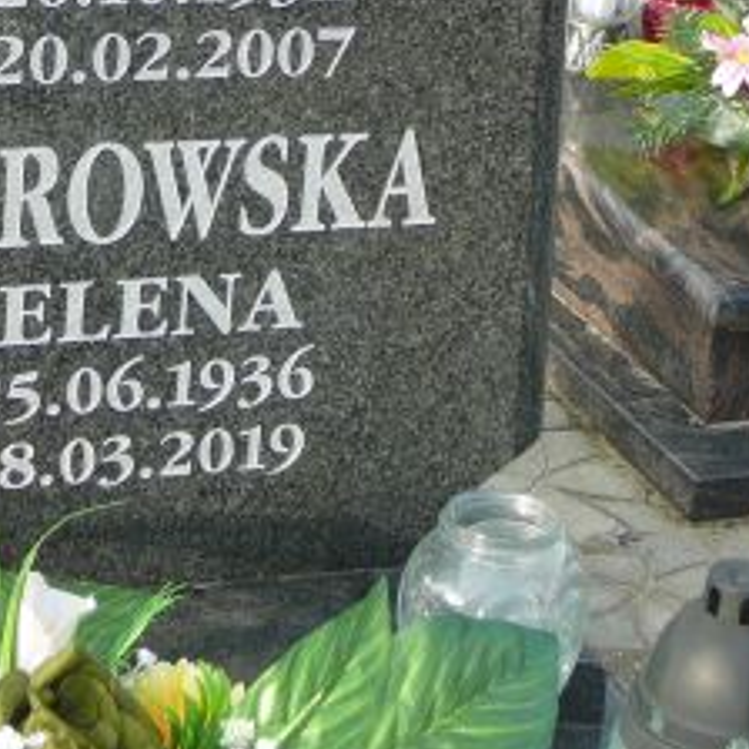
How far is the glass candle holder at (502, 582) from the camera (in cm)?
176.0
